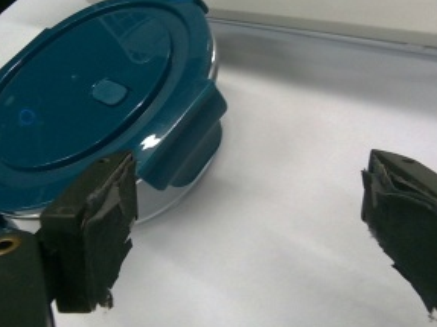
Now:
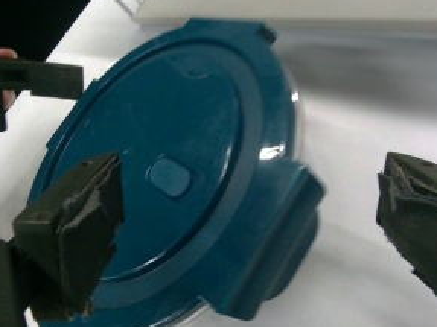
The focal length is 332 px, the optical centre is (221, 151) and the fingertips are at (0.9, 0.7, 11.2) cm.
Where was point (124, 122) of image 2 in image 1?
[72, 58]
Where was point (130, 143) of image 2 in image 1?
[76, 71]
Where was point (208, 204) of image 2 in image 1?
[138, 107]
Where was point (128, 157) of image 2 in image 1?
[75, 80]
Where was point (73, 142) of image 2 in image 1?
[22, 72]
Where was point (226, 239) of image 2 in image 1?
[148, 127]
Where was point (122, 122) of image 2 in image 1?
[71, 58]
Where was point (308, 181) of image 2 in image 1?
[214, 95]
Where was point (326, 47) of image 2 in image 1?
[251, 37]
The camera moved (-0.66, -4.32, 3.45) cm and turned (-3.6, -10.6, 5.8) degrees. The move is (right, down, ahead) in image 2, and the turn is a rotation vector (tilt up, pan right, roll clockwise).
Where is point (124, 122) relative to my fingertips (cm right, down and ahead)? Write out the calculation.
In image 1: (72, 58)
Lens distortion: small
With the camera's turn undone = (72, 58) rotated by (3.6, 10.6, -5.8) degrees = (130, 54)
Shift in y = 54 − 122 = -68 px
Pixels from centre = 54 − 151 = -97 px
Depth = (focal length × move down − pixels from centre × move ahead) ÷ shift = (332 × (-4.32) − (-97) × 3.45) ÷ (-68) = (-1434.24 − (-334.65)) ÷ (-68) = -1099.59 ÷ (-68) = 16.2 cm
Right of the camera = (x − centre x) × depth ÷ focal length = (124 − 221) × 16.2 ÷ 332 = -4.7 cm
Down from the camera = (y − centre y) × depth ÷ focal length = (122 − 151) × 16.2 ÷ 332 = -1.4 cm
Offset = (right, down, depth) − fingertips = (-4.7, -1.4, 16.2) − (0.9, 0.7, 11.2) = (-5.6, -2.1, 5.0) cm
Between the fingers? no
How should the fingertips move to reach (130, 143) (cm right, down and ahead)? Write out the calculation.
In image 1: (76, 71)
Lens distortion: small
With the camera's turn undone = (76, 71) rotated by (3.6, 10.6, -5.8) degrees = (135, 66)
Shift in y = 66 − 143 = -77 px
Pixels from centre = 66 − 151 = -85 px
Depth = (focal length × move down − pixels from centre × move ahead) ÷ shift = (332 × (-4.32) − (-85) × 3.45) ÷ (-77) = (-1434.24 − (-293.25)) ÷ (-77) = -1140.99 ÷ (-77) = 14.8 cm
Right of the camera = (x − centre x) × depth ÷ focal length = (130 − 221) × 14.8 ÷ 332 = -4.1 cm
Down from the camera = (y − centre y) × depth ÷ focal length = (143 − 151) × 14.8 ÷ 332 = -0.4 cm
Offset = (right, down, depth) − fingertips = (-4.1, -0.4, 14.8) − (0.9, 0.7, 11.2) = (-5.0, -1.1, 3.6) cm
Between the fingers? no
